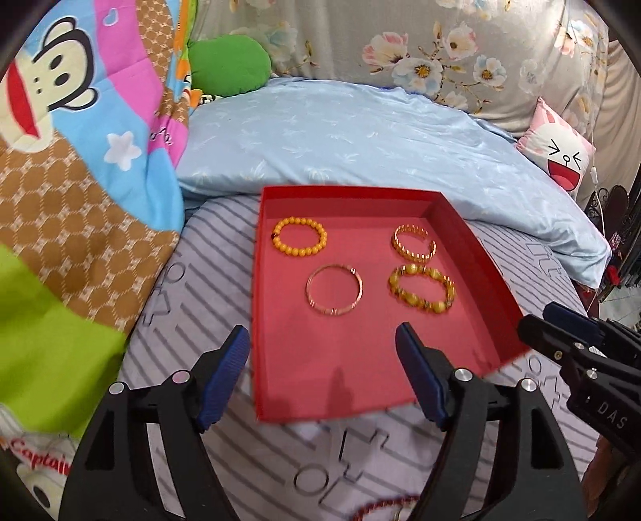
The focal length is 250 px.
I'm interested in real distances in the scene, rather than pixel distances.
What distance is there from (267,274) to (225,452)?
173 mm

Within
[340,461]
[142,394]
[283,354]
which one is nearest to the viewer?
[142,394]

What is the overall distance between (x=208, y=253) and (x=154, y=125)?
0.268 m

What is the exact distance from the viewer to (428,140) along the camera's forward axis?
0.492 m

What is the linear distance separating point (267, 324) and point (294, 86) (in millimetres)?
856

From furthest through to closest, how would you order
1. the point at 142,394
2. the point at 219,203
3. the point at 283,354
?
the point at 219,203
the point at 283,354
the point at 142,394

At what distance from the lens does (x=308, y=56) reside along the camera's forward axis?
2.380ft

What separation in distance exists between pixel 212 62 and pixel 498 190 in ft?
2.907

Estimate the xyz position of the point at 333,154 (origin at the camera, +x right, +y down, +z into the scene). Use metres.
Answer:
(0.021, -0.166, 0.363)

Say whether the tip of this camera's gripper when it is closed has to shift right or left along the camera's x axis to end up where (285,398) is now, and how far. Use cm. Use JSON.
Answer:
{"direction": "left", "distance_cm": 2.7}

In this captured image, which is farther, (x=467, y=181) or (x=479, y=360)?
(x=467, y=181)

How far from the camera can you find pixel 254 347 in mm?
148

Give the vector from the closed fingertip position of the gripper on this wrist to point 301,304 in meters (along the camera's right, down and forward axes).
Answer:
(-0.018, 0.006, 0.096)

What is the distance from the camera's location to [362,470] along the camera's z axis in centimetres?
13.2

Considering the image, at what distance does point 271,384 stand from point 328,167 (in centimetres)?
28.3

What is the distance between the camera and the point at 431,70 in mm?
720

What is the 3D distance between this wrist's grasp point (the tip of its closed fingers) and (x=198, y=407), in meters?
0.080

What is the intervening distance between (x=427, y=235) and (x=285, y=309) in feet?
0.670

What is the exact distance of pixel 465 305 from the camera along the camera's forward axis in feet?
0.782

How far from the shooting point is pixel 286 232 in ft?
0.947

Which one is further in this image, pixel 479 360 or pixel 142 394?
pixel 479 360

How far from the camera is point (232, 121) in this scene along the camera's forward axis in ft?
1.465

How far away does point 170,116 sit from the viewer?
34.7 centimetres

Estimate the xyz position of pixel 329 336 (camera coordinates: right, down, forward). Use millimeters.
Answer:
(7, 66, 208)

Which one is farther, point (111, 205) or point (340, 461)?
point (111, 205)

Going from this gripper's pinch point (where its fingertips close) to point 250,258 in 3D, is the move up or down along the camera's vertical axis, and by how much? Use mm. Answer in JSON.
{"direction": "up", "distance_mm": 37}

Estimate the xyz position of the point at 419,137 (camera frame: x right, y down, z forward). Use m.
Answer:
(0.231, -0.289, 0.493)
